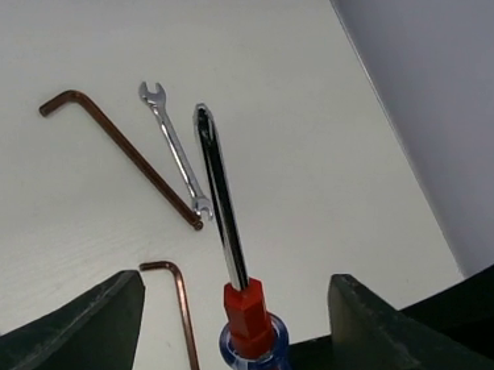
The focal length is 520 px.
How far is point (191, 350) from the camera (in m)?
0.413
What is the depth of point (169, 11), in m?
0.497
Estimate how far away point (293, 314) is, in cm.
48.3
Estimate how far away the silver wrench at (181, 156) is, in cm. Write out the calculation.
True span ≈ 12.4 cm
Edges: (151, 91), (210, 217)
Apparent span = √((210 - 151)² + (217 - 91)²) = 139 px
Depth = focal length · true span / apparent span = 520 · 12.4 / 139 = 46.4 cm
